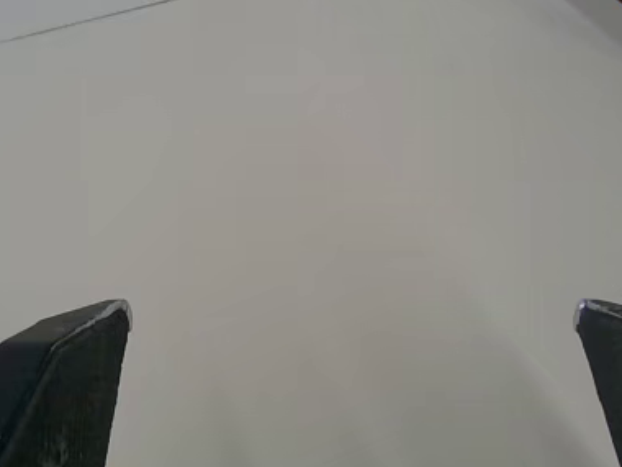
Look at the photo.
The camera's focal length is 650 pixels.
Q1. What's the z-distance of the spot at (x=599, y=341) from the camera (m)?
A1. Roughly 0.093 m.

Q2. Checking: how far is the spot at (x=583, y=2) from the spot at (x=609, y=12) (m)?
A2. Around 0.012 m.

Q3. Range to the spot at (x=609, y=12) (m)?
A3. About 0.274 m from the camera.

Q4. What margin of depth does the spot at (x=583, y=2) have over the spot at (x=45, y=392) (m)?
A4. That's about 0.212 m.

